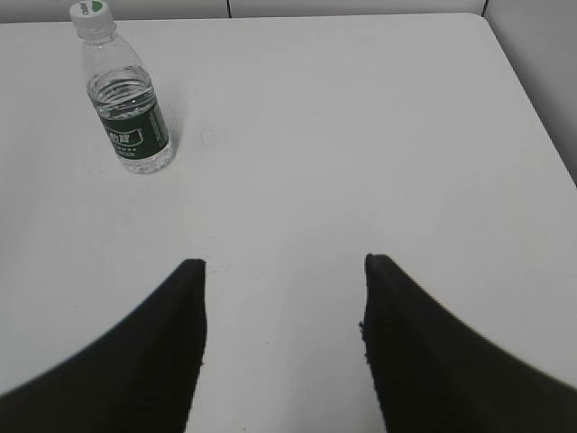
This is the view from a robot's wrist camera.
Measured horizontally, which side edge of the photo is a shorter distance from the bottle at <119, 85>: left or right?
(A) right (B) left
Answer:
(B)
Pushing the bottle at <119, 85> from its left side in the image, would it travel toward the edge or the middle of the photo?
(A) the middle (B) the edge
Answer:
(A)
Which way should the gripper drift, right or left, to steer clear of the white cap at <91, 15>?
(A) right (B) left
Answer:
(A)
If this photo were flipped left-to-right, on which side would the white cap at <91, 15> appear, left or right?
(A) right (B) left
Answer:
(A)
